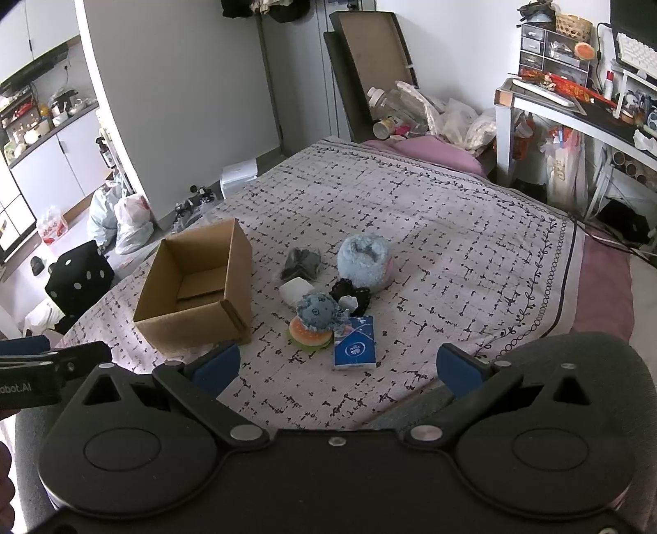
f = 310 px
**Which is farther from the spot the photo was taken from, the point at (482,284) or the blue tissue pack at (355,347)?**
I'd go with the point at (482,284).

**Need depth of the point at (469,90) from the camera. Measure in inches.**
That's 36 in.

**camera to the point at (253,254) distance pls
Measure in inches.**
Around 22 in.

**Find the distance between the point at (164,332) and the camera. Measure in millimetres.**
That's 370 mm.

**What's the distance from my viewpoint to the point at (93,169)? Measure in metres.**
That's 1.80 m.

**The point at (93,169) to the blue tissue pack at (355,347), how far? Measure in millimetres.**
About 2629 mm.

